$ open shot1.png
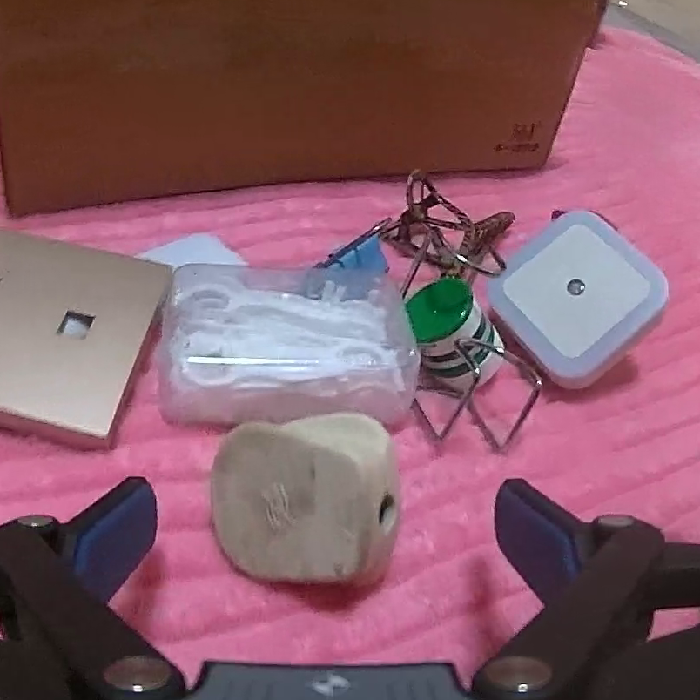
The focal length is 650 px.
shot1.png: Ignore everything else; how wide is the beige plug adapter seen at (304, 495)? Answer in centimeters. Roughly 5.2 cm.
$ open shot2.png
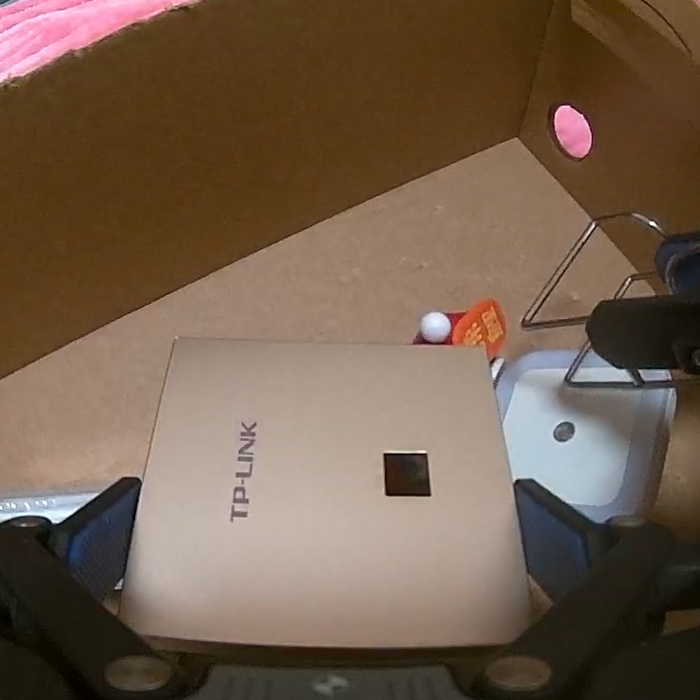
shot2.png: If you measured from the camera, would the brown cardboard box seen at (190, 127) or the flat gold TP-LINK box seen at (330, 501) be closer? That would be the flat gold TP-LINK box.
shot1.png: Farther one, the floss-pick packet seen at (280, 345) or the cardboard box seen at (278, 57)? The cardboard box is the more distant one.
